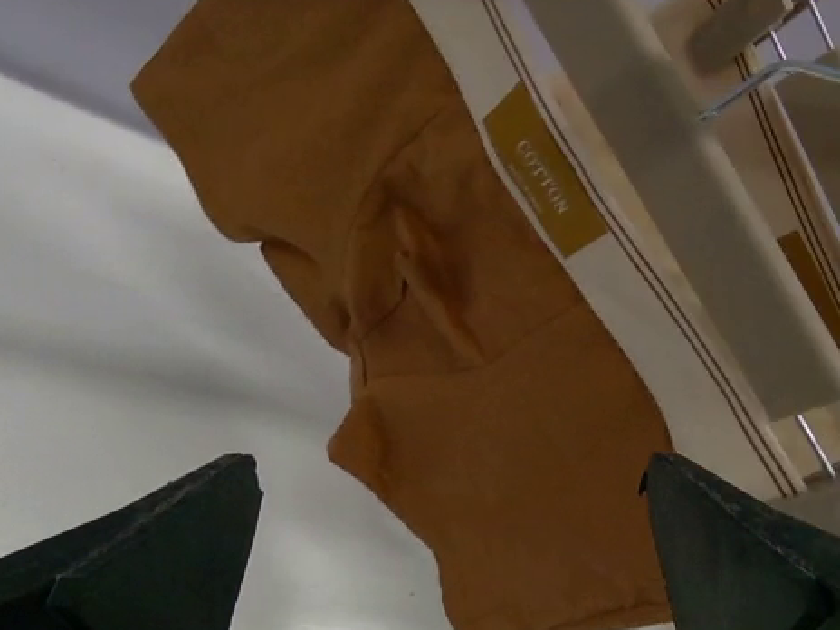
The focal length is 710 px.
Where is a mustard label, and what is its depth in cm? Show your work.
Location: (524, 143)
Edges: (500, 104), (585, 245)
Span in the image = √((585 - 500)² + (245 - 104)²) = 165 px
True span ≈ 5.6 cm
Depth = focal length × true span / span in the image = 710 × 5.6 / 165 = 24.1 cm
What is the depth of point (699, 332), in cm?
23.3
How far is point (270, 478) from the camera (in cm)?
49.2
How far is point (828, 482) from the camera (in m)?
0.229
